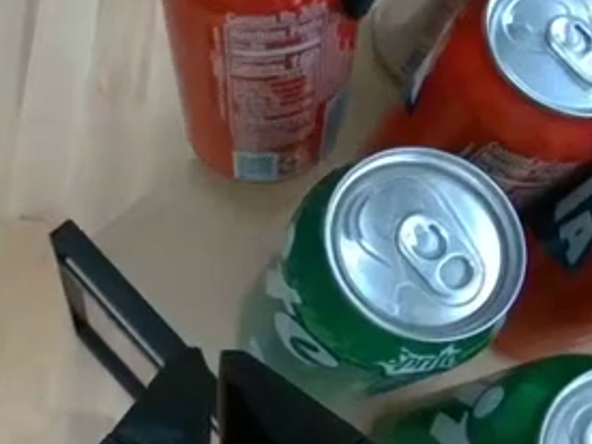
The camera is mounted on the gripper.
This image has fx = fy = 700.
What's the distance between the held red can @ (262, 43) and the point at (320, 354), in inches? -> Approx. 3.6 in
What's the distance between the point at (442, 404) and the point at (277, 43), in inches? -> Approx. 4.8 in
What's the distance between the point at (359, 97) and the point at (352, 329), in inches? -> Approx. 7.3 in
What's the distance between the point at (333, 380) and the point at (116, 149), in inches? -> Approx. 12.1 in
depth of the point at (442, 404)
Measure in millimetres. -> Approx. 230 mm
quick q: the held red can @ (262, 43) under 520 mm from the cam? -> Yes
